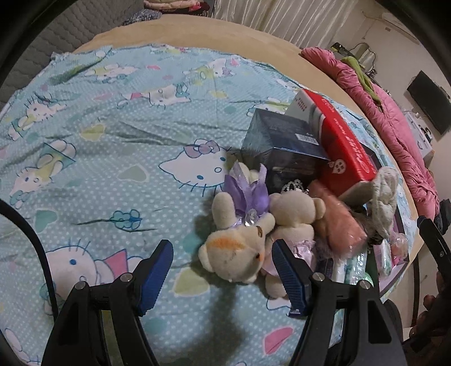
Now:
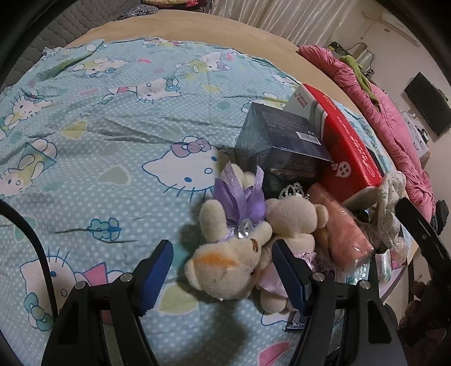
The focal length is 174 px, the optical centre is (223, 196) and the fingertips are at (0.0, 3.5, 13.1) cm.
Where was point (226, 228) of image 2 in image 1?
[234, 216]
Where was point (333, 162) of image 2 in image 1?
[330, 160]
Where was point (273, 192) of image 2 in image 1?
[276, 188]
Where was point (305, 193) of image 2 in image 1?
[305, 189]
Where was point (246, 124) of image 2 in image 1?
[251, 127]
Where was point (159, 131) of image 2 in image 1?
[172, 134]
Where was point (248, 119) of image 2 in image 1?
[253, 123]
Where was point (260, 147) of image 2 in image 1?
[263, 148]
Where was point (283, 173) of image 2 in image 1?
[285, 171]
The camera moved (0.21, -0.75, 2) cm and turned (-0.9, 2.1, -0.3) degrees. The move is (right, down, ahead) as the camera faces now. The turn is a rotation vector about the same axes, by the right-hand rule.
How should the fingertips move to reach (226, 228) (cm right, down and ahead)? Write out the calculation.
Match in image 1: (234, 216)
Lens distortion: small
Corrected for the turn = (234, 216) rotated by (0.9, -2.1, 0.3) degrees = (227, 213)
Parallax in y = 213 - 228 = -15 px
Pixels from centre = 213 - 196 = 17 px
Depth = (focal length * move down - pixels from centre * move ahead) / parallax = (174 * (-0.75) - 17 * 2) / (-15) = (-130.5 - 34) / (-15) = -164.5 / (-15) = 11.0 cm
Right of the camera = (x - centre x) * depth / focal length = (226 - 223) * 11.0 / 174 = 0.2 cm
Down from the camera = (y - centre y) * depth / focal length = (228 - 196) * 11.0 / 174 = 2.0 cm
Offset = (right, down, depth) - fingertips = (0.2, 2.0, 11.0) - (0.0, 3.5, 13.1) = (0.2, -1.5, -2.1) cm
Would closing now pinch that exact spot? no
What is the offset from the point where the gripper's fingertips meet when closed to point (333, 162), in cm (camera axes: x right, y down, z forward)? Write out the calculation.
Match in image 1: (330, 160)
Lens distortion: noticeable, but triangulation still works here
Corrected for the turn = (330, 160) rotated by (0.9, -2.1, 0.3) degrees = (322, 158)
Parallax in x = 322 - 333 = -11 px
Pixels from centre = 322 - 223 = 99 px
Depth = (focal length * move right - pixels from centre * move ahead) / parallax = (174 * 0.21 - 99 * 2) / (-11) = (36.54 - 198) / (-11) = -161.46 / (-11) = 14.7 cm
Right of the camera: about 11.1 cm
Down from the camera: about -3.5 cm
Offset = (right, down, depth) - fingertips = (11.1, -3.5, 14.7) - (0.0, 3.5, 13.1) = (11.1, -7.0, 1.6) cm
Would closing now pinch that exact spot? no
